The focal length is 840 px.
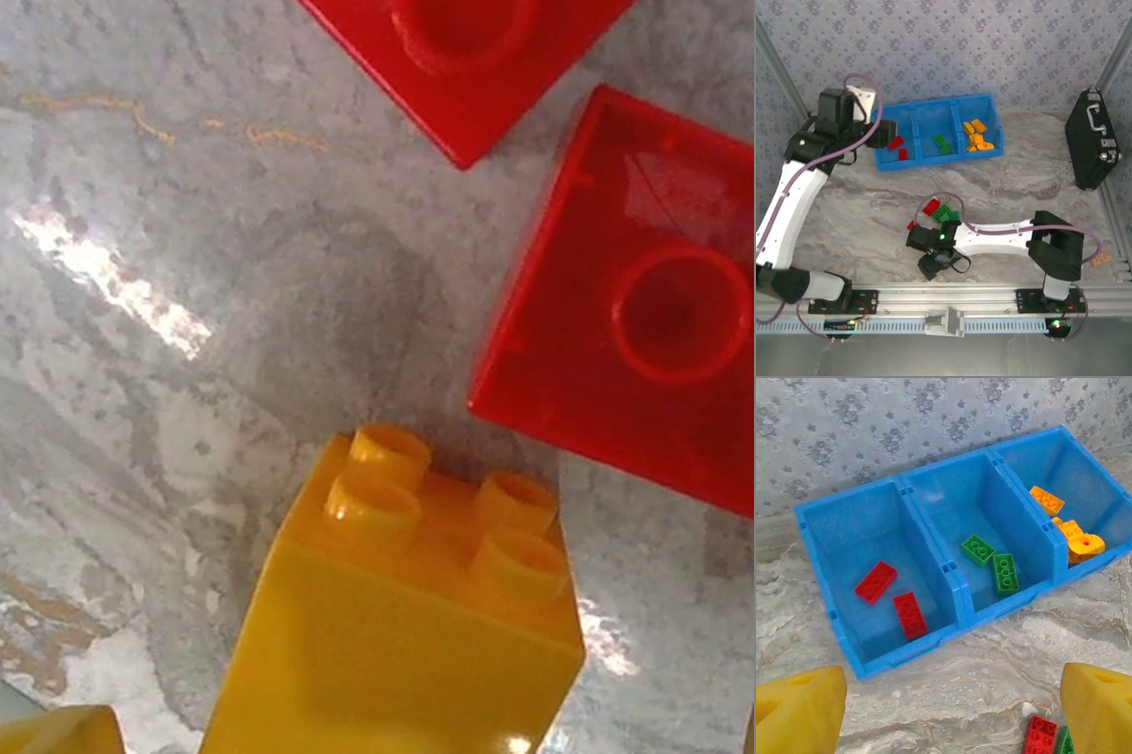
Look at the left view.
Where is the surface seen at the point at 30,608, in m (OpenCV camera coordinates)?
(-0.049, 0.033, 0.120)

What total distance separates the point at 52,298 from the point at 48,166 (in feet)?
0.052

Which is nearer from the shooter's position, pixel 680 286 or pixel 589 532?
pixel 680 286

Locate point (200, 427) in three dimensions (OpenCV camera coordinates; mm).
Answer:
(-23, 7, 109)

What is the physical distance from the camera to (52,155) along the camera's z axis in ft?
0.337

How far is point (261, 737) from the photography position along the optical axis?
0.083m

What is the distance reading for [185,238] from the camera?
103 millimetres

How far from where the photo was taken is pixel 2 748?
0.081 m

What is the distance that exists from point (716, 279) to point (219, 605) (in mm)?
78

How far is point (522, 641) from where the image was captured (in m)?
0.077

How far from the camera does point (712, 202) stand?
7.6cm

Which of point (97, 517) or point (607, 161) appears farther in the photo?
point (97, 517)

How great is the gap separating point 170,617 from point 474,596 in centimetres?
5.7

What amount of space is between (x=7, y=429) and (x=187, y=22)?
0.186 ft

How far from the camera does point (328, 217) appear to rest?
0.329 ft

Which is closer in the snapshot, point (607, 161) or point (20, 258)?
point (607, 161)

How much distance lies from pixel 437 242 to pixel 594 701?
0.219ft

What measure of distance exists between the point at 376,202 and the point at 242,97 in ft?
0.062

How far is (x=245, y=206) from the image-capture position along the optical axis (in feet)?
0.332

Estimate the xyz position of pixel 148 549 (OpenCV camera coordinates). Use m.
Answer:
(-0.031, 0.024, 0.115)

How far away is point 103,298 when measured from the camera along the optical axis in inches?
4.20
